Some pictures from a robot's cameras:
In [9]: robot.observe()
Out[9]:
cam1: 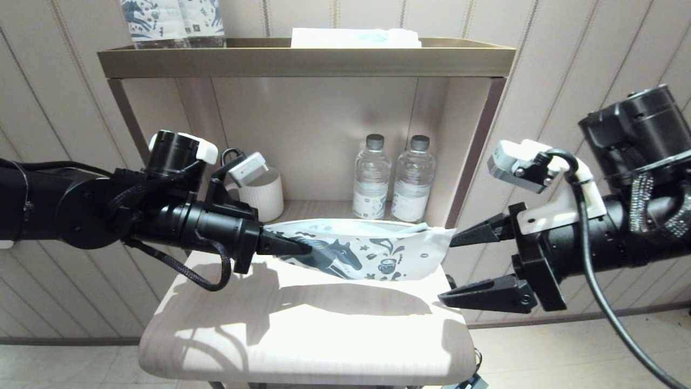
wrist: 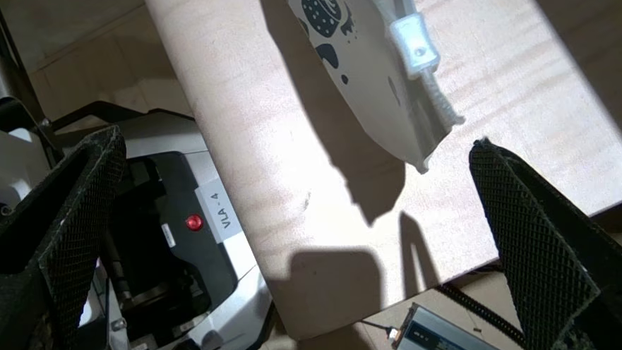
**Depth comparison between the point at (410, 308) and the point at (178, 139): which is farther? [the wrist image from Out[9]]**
The point at (410, 308).

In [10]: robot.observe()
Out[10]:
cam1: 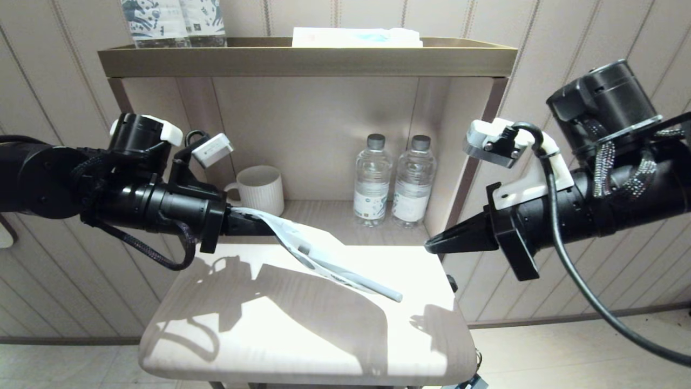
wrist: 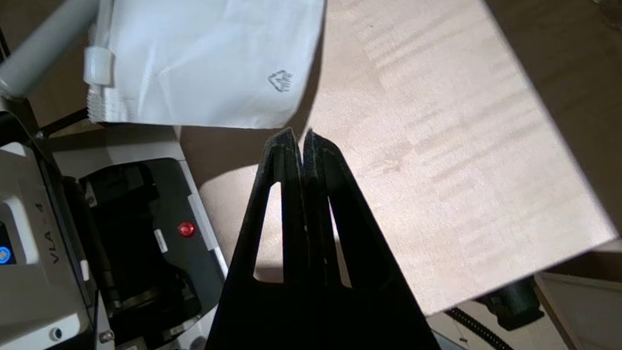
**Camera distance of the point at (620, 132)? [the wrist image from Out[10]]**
27.8 centimetres.

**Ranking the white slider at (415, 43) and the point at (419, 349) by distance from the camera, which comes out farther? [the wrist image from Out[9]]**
The point at (419, 349).

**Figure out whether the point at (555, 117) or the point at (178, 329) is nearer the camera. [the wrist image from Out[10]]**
The point at (555, 117).

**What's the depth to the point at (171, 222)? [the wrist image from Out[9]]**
77.6 centimetres.

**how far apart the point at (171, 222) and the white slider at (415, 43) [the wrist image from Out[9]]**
73.1 centimetres.

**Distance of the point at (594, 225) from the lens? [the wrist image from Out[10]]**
27.0 centimetres.

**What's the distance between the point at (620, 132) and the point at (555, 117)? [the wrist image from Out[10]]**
3.5 centimetres.

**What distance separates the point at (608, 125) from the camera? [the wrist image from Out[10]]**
27.8 centimetres.

